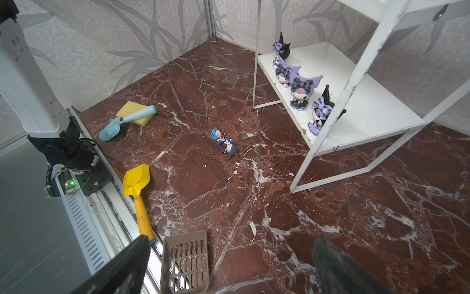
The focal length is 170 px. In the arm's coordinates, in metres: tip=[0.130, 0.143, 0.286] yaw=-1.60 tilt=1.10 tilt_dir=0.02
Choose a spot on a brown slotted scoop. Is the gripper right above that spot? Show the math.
Brown slotted scoop: pixel (185, 270)
Spot straight below the gripper: (241, 266)
Error right in the picture ≈ -0.110 m
Error up in the picture ≈ -0.004 m
Picture right, in the arm's axes = (cos(yaw), sin(yaw)) = (cos(-1.60), sin(-1.60)) = (-0.029, -1.000)
Picture up, in the arm's axes = (-sin(yaw), cos(yaw)) = (1.000, -0.029)
Move = error right · picture right + error up · picture up = -0.110 · (-0.029, -1.000) + (-0.004) · (1.000, -0.029) = (-0.001, 0.110) m
Target = tip + move = (0.130, 0.143) + (-0.001, 0.110) = (0.129, 0.253) m
Length of the move = √((-0.001)² + 0.110²) = 0.110 m
Lined up (within 0.02 m)? 0.110 ≥ 0.02, so no
